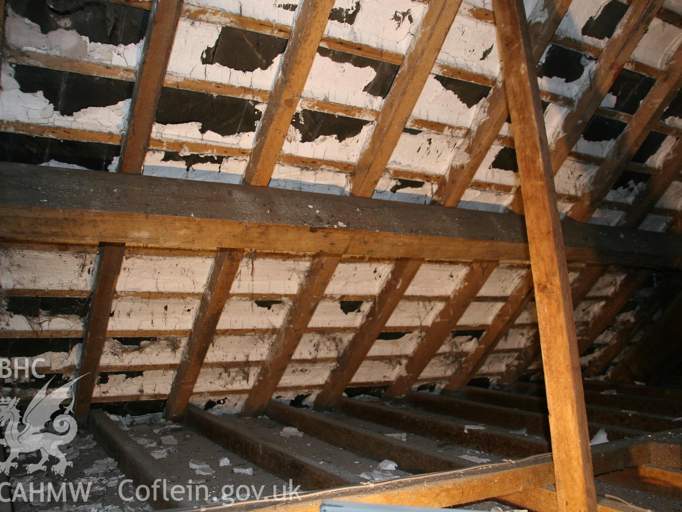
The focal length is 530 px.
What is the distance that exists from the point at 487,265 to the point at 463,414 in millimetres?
1302

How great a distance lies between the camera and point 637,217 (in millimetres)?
3869

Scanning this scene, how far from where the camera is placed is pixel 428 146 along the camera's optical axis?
3.08 meters

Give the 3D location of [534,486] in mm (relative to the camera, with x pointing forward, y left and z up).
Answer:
(2237, -823, -978)

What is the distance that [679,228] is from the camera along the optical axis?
163 inches

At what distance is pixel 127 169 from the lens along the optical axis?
255cm

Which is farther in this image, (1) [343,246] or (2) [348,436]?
(2) [348,436]

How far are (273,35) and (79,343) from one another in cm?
226

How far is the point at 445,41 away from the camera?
8.85ft

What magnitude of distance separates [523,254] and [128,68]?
2413 mm

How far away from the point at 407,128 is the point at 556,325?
1.40m

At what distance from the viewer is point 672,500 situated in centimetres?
239

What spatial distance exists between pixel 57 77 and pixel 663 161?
372 centimetres

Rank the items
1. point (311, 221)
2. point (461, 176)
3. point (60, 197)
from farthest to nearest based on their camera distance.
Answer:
point (461, 176), point (311, 221), point (60, 197)

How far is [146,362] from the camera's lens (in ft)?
11.9

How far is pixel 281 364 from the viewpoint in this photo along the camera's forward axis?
12.7 feet

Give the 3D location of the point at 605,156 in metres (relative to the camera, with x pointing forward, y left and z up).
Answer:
(3.50, -1.77, 0.66)

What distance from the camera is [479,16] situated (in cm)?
265

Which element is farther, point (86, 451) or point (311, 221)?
point (86, 451)

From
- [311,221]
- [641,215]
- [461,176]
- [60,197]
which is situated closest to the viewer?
[60,197]

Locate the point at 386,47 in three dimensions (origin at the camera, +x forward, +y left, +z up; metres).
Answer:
(2.57, -0.22, 1.01)

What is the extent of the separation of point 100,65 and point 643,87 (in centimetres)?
303

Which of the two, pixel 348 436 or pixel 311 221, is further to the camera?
pixel 348 436
